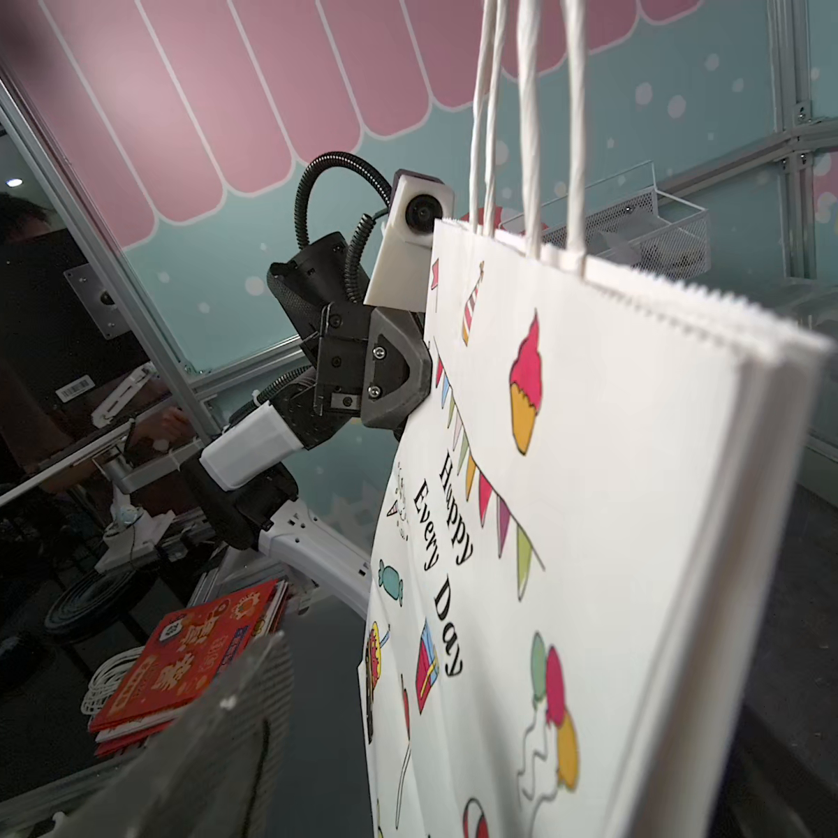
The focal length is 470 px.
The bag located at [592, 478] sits 5.5 cm from the gripper's fingertips.
